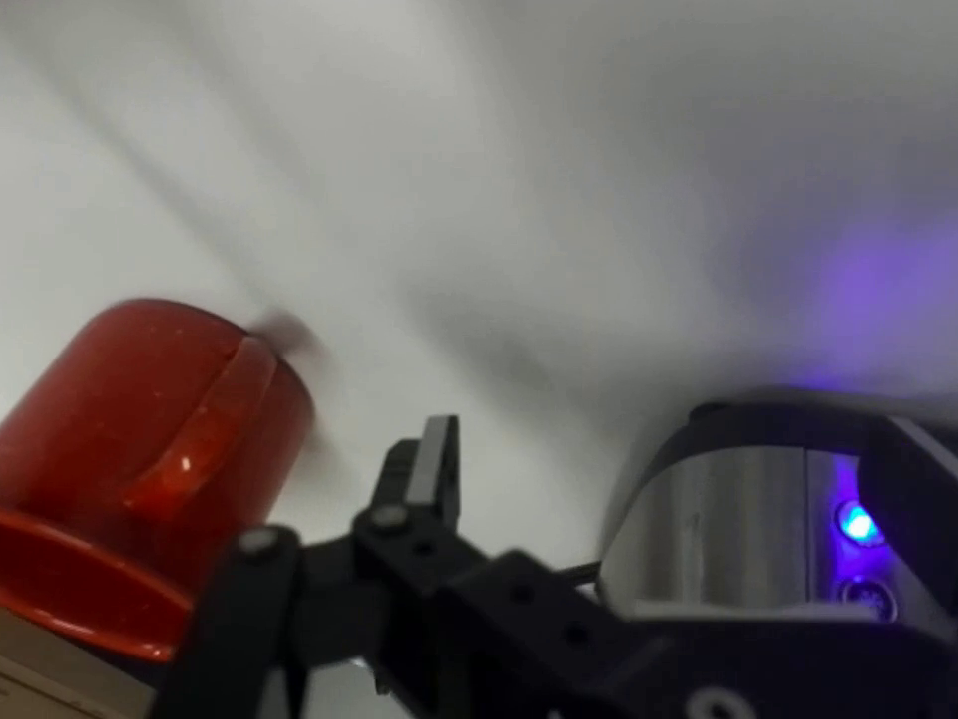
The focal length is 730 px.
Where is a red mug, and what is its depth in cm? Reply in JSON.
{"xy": [118, 400], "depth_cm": 19.7}
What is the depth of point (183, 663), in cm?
8.6
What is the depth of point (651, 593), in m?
0.16
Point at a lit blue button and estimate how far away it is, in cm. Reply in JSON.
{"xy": [857, 522], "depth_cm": 14.9}
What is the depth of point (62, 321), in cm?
24.7
